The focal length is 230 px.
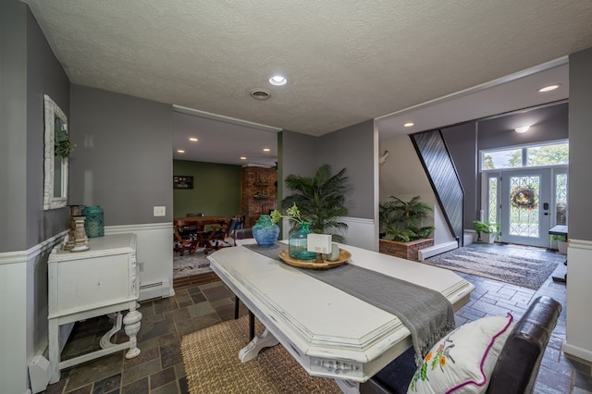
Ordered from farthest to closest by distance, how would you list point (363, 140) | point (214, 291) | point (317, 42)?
point (363, 140)
point (214, 291)
point (317, 42)

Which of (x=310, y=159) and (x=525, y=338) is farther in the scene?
(x=310, y=159)

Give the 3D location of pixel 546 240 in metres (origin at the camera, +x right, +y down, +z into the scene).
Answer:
(5.83, 1.00, 5.28)

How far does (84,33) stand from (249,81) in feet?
3.98

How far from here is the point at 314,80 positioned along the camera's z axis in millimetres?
2205

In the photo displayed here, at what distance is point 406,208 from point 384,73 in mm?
3397

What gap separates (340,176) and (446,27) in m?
2.43

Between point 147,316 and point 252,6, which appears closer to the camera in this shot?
point 252,6

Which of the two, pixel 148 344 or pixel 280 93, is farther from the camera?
pixel 280 93

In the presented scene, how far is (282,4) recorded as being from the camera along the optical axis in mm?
1344

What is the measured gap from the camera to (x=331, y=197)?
151 inches

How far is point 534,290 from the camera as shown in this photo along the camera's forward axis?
293 cm

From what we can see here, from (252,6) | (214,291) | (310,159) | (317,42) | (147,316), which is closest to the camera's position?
(252,6)

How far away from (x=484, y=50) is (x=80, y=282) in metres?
3.40

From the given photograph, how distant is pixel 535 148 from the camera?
5.41 m

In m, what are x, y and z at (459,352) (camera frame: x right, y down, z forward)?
(0.49, 0.46, 0.68)

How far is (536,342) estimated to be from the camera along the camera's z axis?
1.82 feet

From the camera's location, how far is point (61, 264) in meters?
1.50

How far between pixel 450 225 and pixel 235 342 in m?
5.34

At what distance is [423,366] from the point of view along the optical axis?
76cm

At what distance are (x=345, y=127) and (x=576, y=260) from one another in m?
2.91

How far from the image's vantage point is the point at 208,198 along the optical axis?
784 cm

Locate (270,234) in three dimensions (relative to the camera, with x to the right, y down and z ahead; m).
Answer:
(-0.22, 0.32, 1.93)
